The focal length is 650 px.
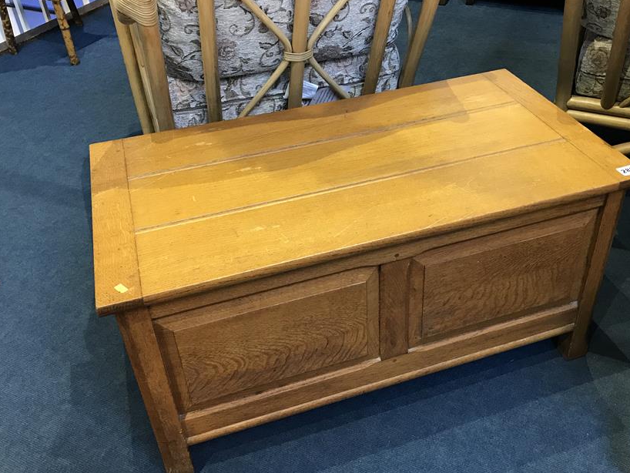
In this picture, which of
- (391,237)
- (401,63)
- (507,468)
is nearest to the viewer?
(391,237)

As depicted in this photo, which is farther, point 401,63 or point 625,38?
point 401,63

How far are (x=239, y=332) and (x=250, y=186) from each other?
263 mm

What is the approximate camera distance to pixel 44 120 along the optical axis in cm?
240

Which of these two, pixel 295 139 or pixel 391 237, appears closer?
pixel 391 237

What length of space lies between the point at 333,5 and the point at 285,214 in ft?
1.86

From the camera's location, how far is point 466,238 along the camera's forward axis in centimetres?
113

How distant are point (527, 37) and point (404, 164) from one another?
188 centimetres

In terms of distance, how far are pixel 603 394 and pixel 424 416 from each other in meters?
0.39

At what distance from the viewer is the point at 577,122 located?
131 centimetres

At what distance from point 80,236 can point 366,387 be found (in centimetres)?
100

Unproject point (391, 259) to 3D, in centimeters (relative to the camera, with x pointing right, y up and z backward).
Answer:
(13, -4, -111)

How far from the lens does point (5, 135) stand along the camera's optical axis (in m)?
2.32

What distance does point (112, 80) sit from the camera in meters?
2.63

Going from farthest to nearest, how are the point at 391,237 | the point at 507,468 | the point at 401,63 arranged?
the point at 401,63
the point at 507,468
the point at 391,237

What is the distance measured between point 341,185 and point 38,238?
1088 millimetres

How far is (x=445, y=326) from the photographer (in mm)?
1261

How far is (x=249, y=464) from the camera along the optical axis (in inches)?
51.0

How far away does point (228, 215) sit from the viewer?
111 cm

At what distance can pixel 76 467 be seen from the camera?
4.28 feet

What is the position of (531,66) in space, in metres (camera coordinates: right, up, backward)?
(0.86, 0.67, -2.53)

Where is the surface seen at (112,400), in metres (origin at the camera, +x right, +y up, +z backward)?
(-0.43, -0.35, -1.43)
